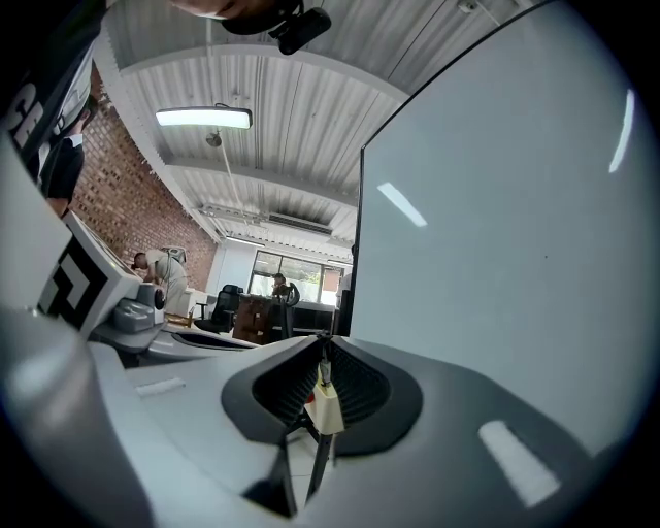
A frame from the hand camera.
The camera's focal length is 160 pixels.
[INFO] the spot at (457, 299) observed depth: 169 mm
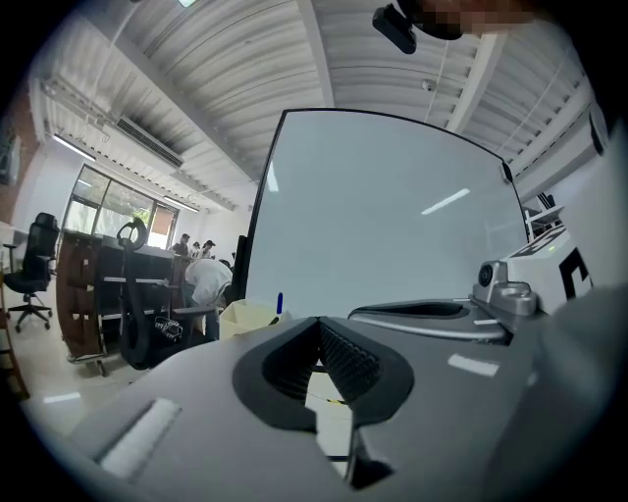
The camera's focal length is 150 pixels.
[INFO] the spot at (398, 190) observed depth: 372 mm
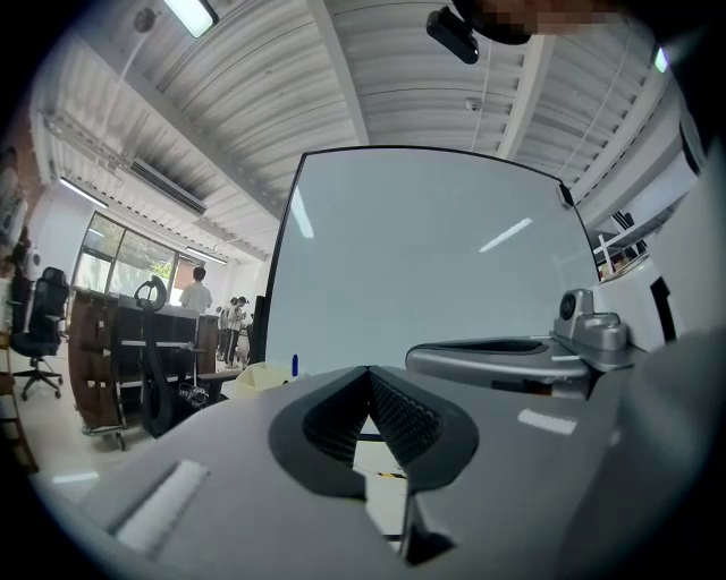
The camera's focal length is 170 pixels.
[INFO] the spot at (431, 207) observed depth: 428 mm
